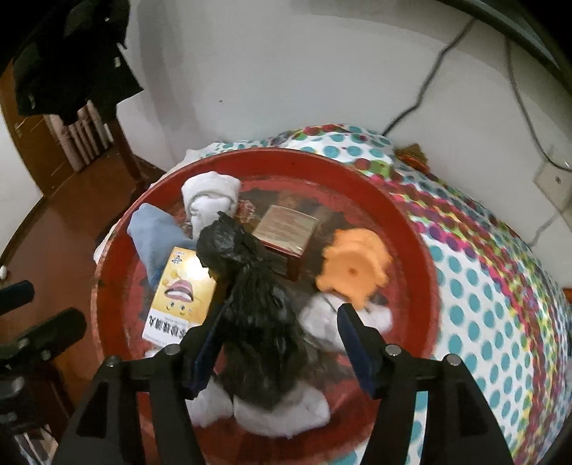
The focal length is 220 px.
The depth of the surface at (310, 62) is 0.303 m.
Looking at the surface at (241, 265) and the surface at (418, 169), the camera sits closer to the surface at (241, 265).
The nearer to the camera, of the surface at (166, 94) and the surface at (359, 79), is the surface at (359, 79).
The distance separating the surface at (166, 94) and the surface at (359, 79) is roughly 0.724 m.
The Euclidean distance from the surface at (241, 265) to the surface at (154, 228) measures 0.105 m.
